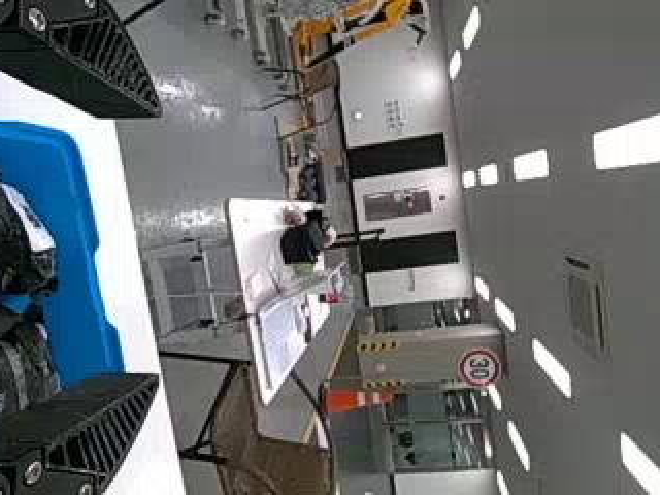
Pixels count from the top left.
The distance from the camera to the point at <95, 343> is 0.45 metres.
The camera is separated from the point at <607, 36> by 3.06 metres.
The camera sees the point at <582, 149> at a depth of 3.68 metres.
